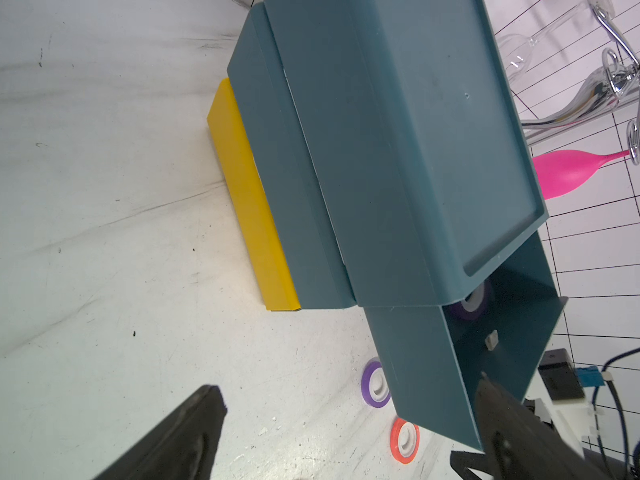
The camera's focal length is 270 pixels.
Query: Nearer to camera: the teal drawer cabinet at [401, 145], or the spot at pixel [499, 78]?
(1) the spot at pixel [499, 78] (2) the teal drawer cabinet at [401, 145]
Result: 2
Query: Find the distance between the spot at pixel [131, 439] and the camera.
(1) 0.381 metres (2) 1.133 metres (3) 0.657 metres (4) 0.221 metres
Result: 4
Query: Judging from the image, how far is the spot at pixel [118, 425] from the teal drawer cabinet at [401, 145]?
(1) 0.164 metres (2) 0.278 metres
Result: 2
